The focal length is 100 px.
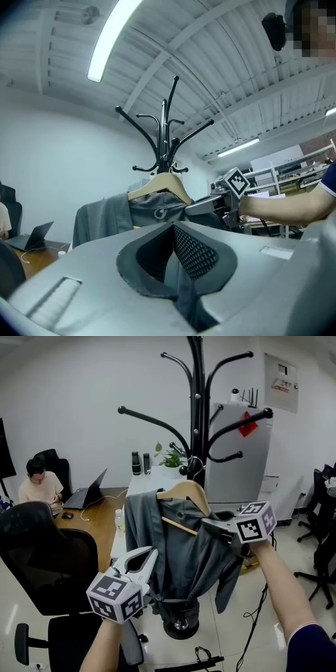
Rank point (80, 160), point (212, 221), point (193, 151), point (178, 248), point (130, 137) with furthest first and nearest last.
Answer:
point (193, 151) > point (130, 137) > point (80, 160) > point (212, 221) > point (178, 248)

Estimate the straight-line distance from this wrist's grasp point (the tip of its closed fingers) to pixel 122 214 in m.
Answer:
0.152

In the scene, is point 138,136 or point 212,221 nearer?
point 212,221

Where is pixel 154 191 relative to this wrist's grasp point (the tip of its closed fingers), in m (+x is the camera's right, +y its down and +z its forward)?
(-0.047, 0.007, 0.139)

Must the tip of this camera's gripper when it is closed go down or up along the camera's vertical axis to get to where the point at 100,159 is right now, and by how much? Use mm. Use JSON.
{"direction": "up", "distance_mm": 180}

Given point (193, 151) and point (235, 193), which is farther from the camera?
point (193, 151)

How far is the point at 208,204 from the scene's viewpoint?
22.5 centimetres

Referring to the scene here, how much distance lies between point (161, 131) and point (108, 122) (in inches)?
67.29

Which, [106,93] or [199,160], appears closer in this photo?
[106,93]

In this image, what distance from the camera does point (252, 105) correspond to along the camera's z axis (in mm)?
1259

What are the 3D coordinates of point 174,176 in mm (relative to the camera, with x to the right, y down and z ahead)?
(17, 25, 274)

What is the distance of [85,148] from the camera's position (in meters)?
1.214

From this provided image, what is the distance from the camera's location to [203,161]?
3354 mm

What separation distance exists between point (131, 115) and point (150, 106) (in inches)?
17.93

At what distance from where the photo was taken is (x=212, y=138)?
2529mm

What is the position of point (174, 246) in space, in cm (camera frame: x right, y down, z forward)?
(0.7, 9.0, 9.5)

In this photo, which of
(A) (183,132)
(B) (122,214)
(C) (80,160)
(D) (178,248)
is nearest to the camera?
(D) (178,248)

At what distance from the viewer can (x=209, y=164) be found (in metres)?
3.711

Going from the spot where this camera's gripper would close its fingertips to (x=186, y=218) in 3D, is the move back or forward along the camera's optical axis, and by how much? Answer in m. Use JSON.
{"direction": "forward", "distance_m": 0.126}

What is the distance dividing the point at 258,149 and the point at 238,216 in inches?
143.44

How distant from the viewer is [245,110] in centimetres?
154.2

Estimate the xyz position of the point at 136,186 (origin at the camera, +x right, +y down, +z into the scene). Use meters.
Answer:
(-0.403, 0.237, 1.213)

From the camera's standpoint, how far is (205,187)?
9.639 ft

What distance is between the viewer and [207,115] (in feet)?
5.938

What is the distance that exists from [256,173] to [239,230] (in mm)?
1897

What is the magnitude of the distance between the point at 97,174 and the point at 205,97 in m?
2.126

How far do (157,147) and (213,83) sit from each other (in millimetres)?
1662
